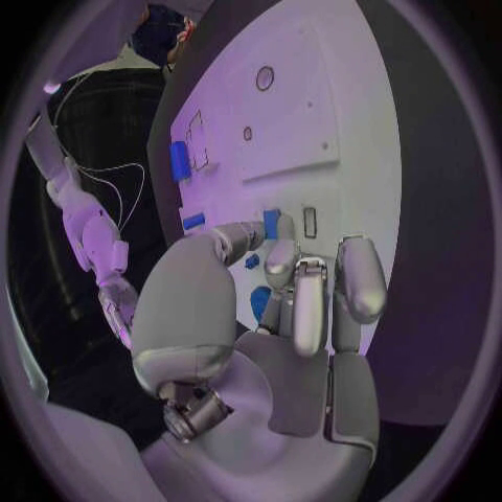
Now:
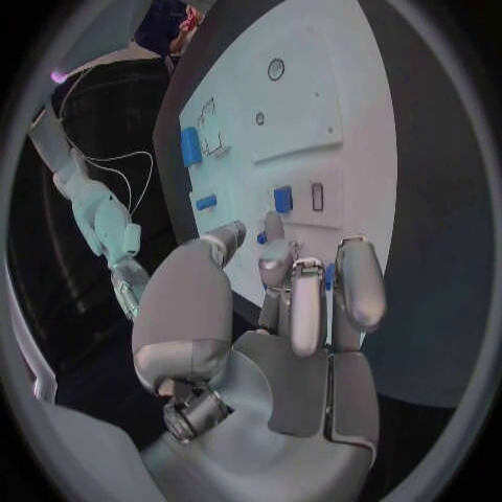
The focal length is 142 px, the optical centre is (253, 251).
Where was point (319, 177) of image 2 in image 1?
[312, 200]
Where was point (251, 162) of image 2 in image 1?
[239, 181]
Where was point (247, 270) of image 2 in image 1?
[237, 292]
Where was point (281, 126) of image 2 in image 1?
[271, 141]
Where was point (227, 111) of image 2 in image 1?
[215, 125]
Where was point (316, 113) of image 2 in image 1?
[309, 127]
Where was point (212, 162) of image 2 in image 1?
[201, 179]
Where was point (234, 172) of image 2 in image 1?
[222, 190]
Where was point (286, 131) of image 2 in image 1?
[275, 147]
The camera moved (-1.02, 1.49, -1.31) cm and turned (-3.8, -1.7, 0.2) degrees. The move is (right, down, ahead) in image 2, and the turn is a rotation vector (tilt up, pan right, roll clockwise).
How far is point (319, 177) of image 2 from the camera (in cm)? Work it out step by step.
Match in image 1: (312, 200)
Lens distortion: too large to triangulate
Estimated depth: about 12.5 cm
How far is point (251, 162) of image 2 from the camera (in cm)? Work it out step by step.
Match in image 1: (239, 181)
Lens distortion: too large to triangulate
Estimated depth: about 17.9 cm
